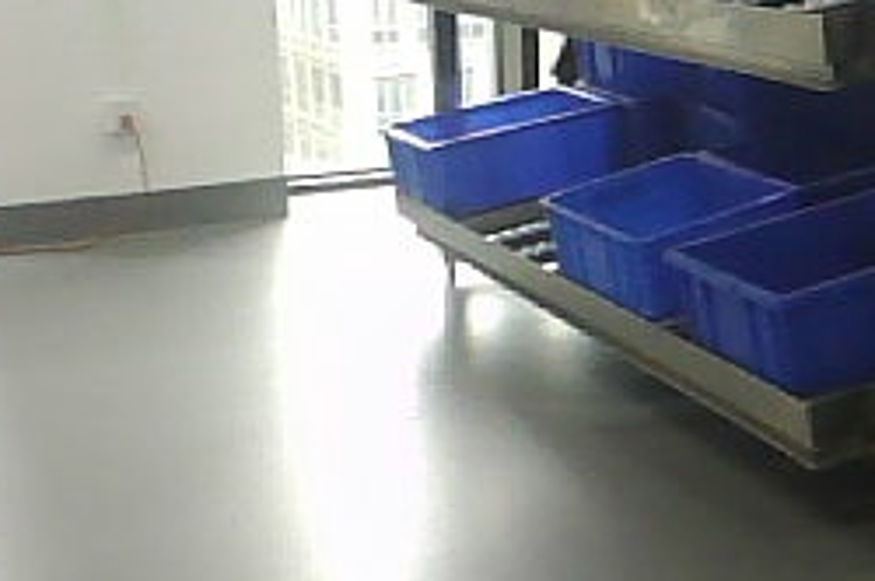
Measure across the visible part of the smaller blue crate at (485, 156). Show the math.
Physical size ≈ 50.7 cm
Endpoints: (398, 178), (632, 120)
Size in the image = √((632 − 398)² + (178 − 120)²) = 241 px
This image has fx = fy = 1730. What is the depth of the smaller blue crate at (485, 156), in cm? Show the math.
Distance from the camera = focal length × physical size / size in the image = 1730 × 50.7 / 241 = 363.9 cm
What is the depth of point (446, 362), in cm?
326.1
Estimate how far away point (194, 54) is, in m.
4.40
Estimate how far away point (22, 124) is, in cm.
428.4
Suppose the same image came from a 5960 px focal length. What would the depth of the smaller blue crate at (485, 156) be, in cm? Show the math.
Distance from the camera = focal length × physical size / size in the image = 5960 × 50.7 / 241 = 1253.8 cm
